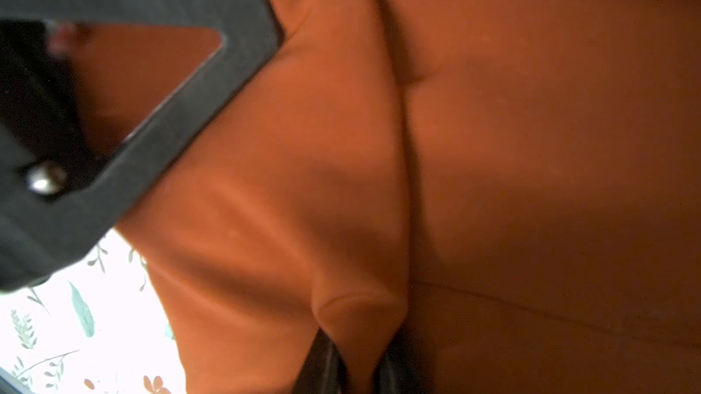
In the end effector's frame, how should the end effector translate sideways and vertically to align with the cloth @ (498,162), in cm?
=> To line the gripper up with the cloth @ (498,162) in its own frame, it should move 3.4 cm right and 5.4 cm up.
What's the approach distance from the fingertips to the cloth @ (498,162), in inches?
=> The axial distance from the jaws to the cloth @ (498,162) is 0.3 in.
